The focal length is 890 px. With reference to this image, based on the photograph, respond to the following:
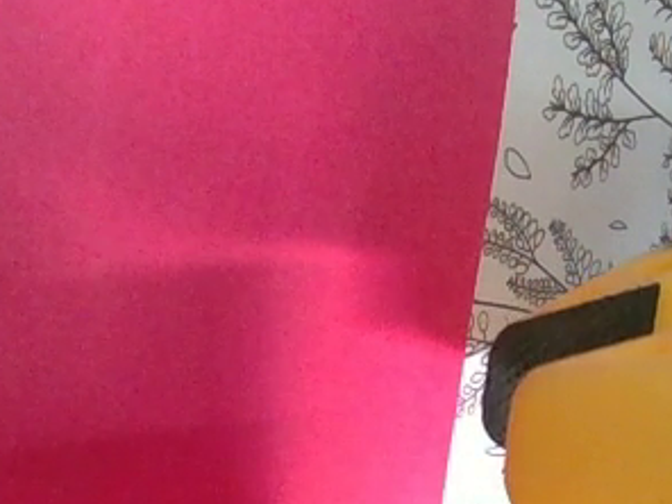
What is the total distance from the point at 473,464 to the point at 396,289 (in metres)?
0.035

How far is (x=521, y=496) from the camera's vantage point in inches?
3.38

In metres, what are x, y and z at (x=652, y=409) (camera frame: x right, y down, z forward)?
(0.027, 0.013, 0.074)

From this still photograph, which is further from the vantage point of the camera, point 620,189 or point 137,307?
point 620,189

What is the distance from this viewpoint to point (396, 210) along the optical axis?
125 millimetres

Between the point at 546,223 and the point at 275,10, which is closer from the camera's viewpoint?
the point at 275,10

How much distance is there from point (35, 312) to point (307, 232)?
37 mm

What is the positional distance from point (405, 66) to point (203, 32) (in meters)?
0.031

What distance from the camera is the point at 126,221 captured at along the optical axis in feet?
0.331

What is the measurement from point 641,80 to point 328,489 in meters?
0.090

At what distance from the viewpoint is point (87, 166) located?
3.85 inches

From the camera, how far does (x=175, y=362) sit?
106 mm

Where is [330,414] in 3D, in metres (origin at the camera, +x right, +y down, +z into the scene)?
(-0.001, 0.023, 0.121)

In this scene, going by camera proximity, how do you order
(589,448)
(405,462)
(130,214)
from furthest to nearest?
(405,462)
(130,214)
(589,448)

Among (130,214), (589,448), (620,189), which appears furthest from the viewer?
(620,189)

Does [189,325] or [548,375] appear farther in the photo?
[189,325]

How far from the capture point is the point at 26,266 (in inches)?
3.72

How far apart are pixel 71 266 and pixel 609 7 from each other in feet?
0.325

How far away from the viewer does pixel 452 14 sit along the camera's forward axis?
12.8 centimetres

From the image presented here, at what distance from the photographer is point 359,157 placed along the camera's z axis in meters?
0.121

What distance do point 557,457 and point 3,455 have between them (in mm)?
59

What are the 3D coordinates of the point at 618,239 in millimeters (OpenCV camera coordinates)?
(50, -2, 158)

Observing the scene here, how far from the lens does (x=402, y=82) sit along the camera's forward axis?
12.4cm
